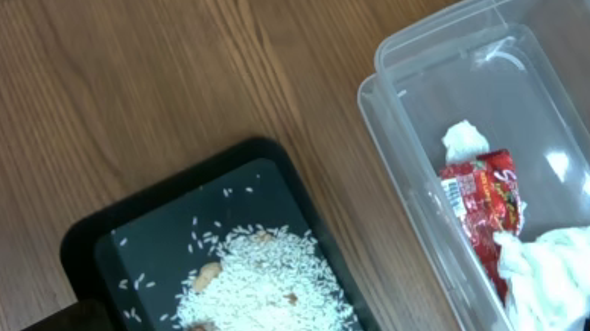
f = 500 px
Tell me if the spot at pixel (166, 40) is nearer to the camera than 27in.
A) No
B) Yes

B)

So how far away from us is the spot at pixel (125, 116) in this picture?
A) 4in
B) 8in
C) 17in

C)

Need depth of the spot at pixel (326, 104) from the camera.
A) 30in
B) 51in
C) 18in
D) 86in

C)

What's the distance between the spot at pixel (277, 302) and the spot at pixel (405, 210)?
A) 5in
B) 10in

A)

